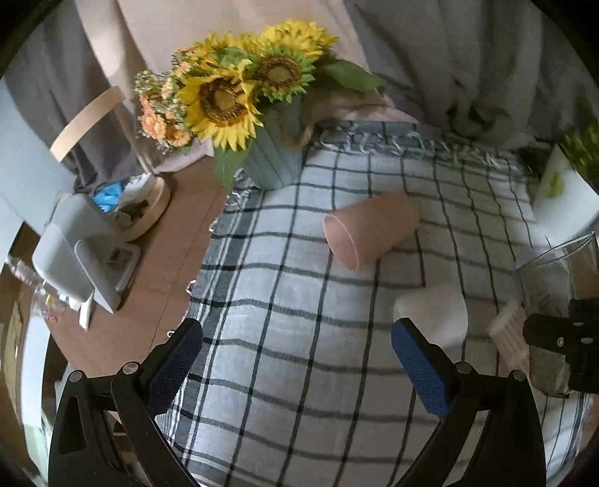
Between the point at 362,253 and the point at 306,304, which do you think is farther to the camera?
the point at 306,304

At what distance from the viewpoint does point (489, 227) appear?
0.872 ft

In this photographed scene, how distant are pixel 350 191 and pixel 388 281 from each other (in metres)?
0.162

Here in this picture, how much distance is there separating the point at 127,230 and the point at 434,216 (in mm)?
566

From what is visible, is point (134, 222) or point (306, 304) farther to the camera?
point (134, 222)

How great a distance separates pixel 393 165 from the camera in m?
0.365

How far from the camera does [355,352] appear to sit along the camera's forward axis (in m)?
0.229

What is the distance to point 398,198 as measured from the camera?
0.255m

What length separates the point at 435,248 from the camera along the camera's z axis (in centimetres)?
27.2

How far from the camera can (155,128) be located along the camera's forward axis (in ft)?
0.613

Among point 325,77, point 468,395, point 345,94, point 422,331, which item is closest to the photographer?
point 468,395

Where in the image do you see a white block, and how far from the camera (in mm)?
(434, 311), 176 mm

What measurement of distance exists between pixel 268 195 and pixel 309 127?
135mm

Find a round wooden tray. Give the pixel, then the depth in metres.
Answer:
(149, 209), 0.398 metres

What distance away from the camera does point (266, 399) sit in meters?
0.218

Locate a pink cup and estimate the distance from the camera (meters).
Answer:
(369, 230), 0.233 meters

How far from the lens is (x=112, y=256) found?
15.17 inches

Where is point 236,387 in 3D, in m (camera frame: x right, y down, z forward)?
(-0.070, 0.155, 0.229)

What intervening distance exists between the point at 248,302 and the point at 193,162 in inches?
16.86

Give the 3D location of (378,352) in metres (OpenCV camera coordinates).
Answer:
(0.089, 0.107, 0.224)
